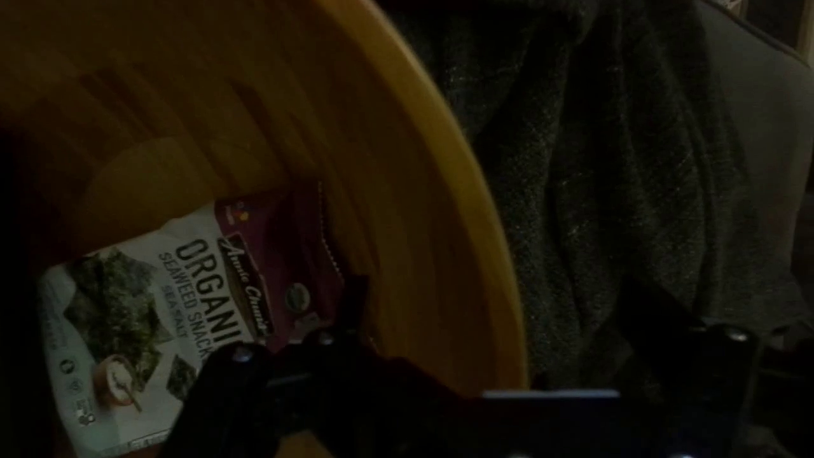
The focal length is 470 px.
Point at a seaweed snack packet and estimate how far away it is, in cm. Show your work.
Position in the image: (227, 278)
Endpoints: (50, 377), (335, 262)
Size in the image = √((335 − 50)² + (377 − 262)²) = 307 px
Physical size ≈ 12.5 cm
Depth = focal length × physical size ÷ size in the image = 470 × 12.5 ÷ 307 = 19.1 cm
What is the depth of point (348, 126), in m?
0.17
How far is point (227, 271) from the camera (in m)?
0.19
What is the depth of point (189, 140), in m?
0.20
